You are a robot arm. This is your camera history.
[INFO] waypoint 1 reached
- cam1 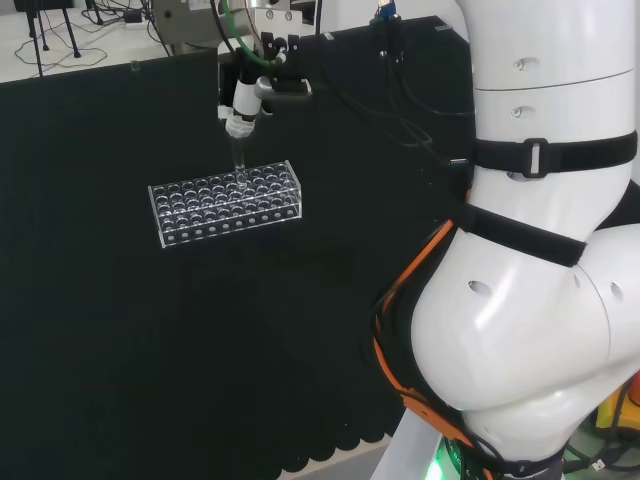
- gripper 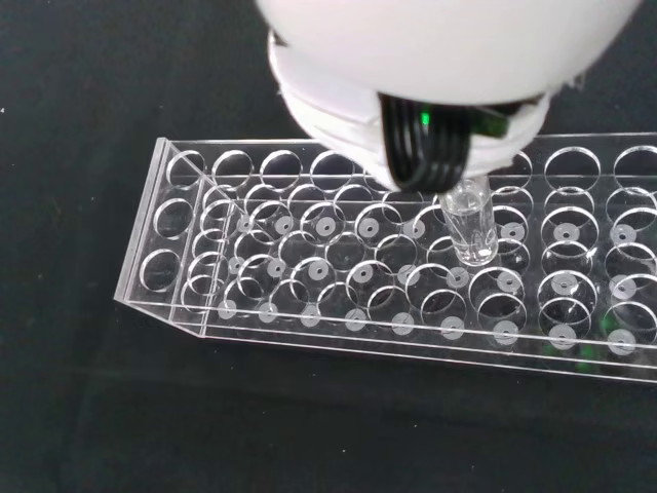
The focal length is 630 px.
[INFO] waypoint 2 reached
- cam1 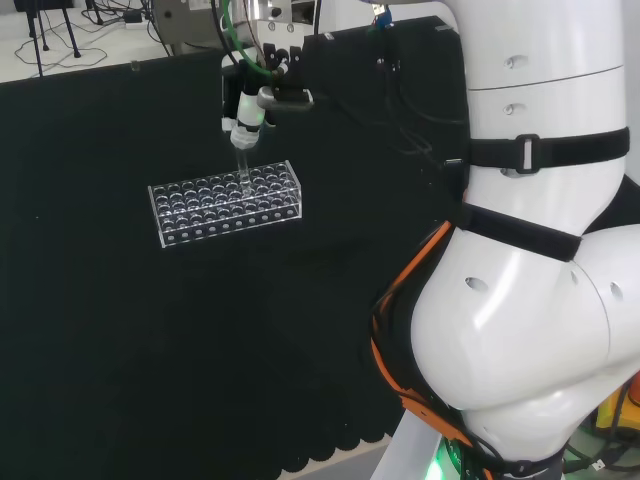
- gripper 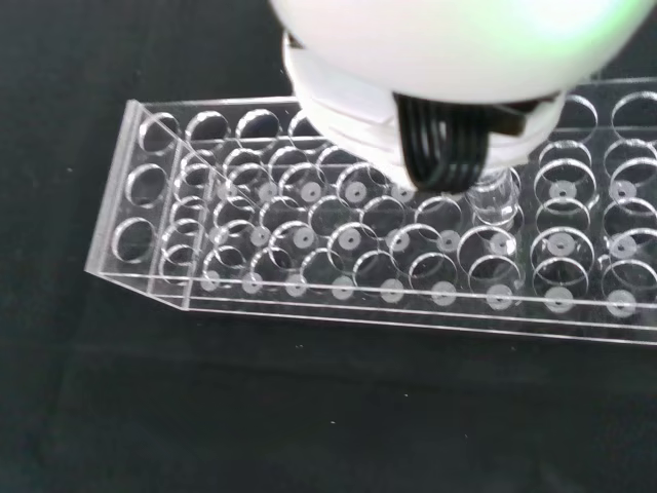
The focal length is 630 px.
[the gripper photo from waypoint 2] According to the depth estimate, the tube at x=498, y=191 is 0.274 meters from the camera.
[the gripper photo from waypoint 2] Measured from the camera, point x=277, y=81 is 0.346 meters away.
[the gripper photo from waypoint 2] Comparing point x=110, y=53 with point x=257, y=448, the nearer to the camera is point x=257, y=448.
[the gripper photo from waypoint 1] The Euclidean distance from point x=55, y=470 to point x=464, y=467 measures 0.208 meters.
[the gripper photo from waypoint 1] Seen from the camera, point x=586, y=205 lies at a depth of 0.288 meters.
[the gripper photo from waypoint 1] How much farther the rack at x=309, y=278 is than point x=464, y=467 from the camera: 0.045 meters.
